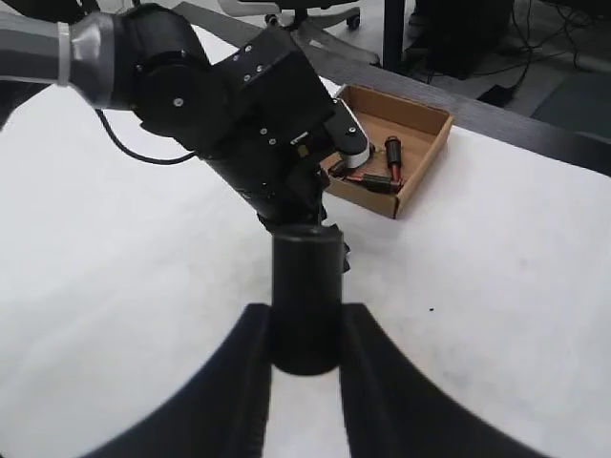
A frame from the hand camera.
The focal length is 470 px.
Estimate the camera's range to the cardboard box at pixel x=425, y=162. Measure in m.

0.540 meters.

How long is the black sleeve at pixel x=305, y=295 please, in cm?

3.6 centimeters.

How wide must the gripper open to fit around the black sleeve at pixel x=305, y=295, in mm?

17 millimeters.

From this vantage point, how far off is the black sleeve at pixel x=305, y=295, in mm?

112 millimeters.

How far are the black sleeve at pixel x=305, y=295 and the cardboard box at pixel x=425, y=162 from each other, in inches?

17.9 inches.

